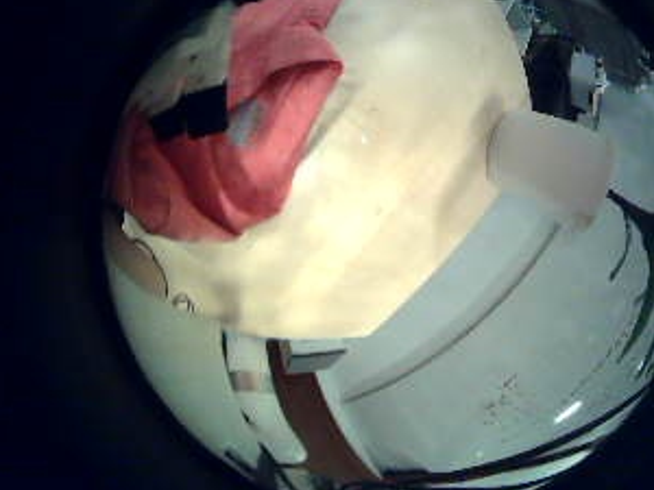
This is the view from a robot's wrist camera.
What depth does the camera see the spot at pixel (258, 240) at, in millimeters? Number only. 204
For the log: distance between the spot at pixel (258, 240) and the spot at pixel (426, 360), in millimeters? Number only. 954
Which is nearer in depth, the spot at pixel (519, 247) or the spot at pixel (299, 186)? spot at pixel (299, 186)
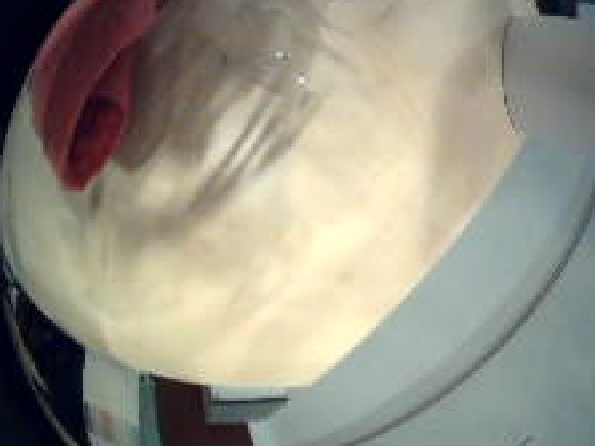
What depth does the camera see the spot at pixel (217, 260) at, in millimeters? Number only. 147
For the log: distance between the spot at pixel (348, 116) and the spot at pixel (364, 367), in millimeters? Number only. 864
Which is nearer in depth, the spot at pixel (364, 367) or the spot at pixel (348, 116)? spot at pixel (348, 116)
